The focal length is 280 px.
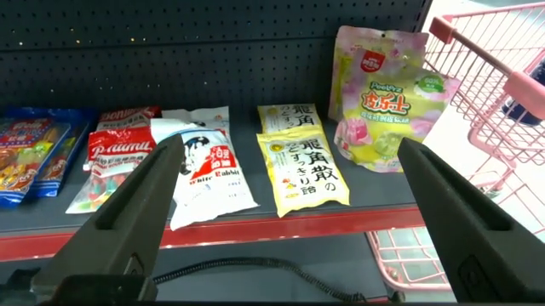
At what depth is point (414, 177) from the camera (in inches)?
4.70

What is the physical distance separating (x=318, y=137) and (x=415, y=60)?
0.21m

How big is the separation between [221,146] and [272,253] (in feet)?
1.33

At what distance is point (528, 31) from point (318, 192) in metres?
0.53

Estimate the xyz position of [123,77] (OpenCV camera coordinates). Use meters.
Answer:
(-0.277, -0.148, 0.513)

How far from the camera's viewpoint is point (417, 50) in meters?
0.47

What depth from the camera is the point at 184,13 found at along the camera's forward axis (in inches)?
17.57

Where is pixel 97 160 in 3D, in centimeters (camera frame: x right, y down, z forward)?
(-28.3, 0.4, 44.6)

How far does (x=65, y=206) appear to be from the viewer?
1.366 feet

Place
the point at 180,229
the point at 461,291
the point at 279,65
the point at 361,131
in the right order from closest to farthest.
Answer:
1. the point at 461,291
2. the point at 180,229
3. the point at 361,131
4. the point at 279,65

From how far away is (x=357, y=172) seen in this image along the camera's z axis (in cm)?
48.8

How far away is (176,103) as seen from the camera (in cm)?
56.2

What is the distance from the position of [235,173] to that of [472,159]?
1.327 feet

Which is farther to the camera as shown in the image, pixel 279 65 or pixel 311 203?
pixel 279 65

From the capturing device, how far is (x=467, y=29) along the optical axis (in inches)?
21.17

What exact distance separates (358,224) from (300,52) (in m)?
0.32

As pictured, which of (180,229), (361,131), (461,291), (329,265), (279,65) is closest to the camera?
(461,291)

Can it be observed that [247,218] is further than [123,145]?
No

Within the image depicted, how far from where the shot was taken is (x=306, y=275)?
69.3cm

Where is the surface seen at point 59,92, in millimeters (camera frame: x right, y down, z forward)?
(-402, -123, 518)

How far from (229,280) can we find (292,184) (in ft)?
1.27

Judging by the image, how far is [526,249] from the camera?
7.3cm

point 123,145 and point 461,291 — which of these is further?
point 123,145
